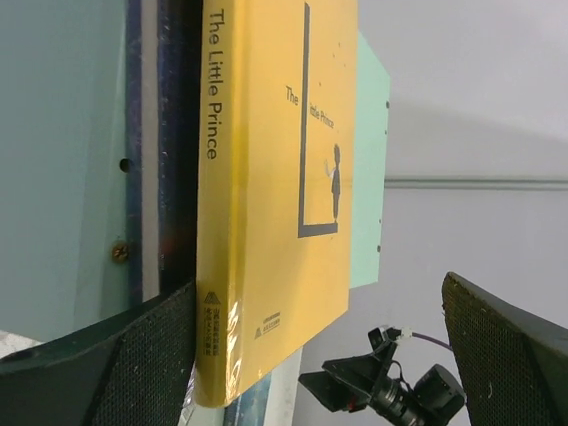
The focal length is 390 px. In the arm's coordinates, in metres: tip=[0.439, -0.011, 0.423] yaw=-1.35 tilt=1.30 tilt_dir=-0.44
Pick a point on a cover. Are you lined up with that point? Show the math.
Cover: pixel (281, 38)
Going straight down, the gripper lands at: (277, 268)
Error right in the image ≈ -0.004 m
Error up in the image ≈ 0.090 m
Image right, in the arm's axes = (cos(yaw), sin(yaw)) = (cos(-1.35), sin(-1.35)) = (0.219, -0.976)
Image up, in the arm's axes = (-sin(yaw), cos(yaw)) = (0.976, 0.219)
Move = error right × image right + error up × image up = -0.004 × (0.219, -0.976) + 0.090 × (0.976, 0.219) = (0.087, 0.024) m
Goal = tip + move = (0.439, -0.011) + (0.087, 0.024) = (0.526, 0.013) m
Length of the move = √(0.087² + 0.024²) = 0.090 m
Lined up (within 0.02 m)? 0.090 ≥ 0.02, so no
